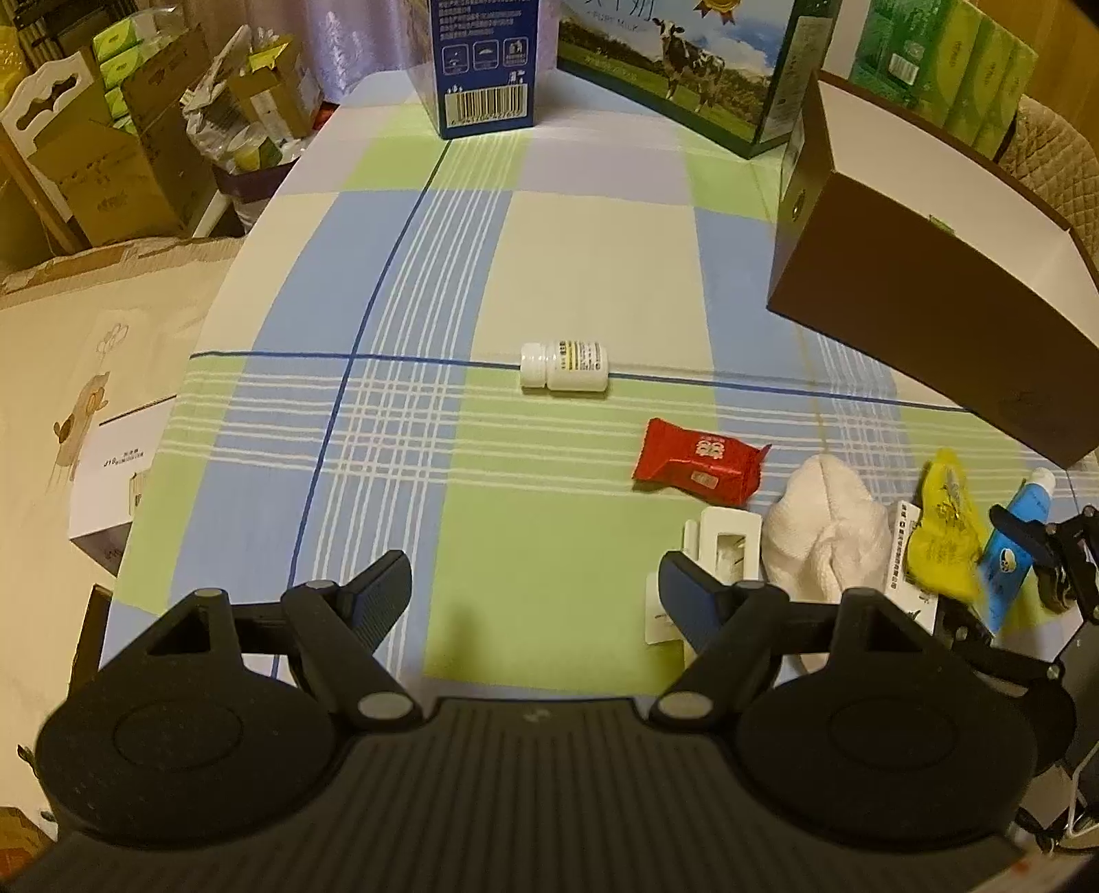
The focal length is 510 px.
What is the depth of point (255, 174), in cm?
77.7
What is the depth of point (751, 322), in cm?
31.6
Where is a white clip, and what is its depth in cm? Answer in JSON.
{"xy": [725, 550], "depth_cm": 22.5}
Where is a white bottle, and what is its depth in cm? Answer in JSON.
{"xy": [565, 368], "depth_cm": 27.0}
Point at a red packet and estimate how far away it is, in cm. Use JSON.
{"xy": [698, 464], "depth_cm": 23.8}
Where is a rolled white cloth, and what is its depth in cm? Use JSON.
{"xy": [825, 543], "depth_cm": 18.1}
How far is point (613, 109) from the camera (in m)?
0.456
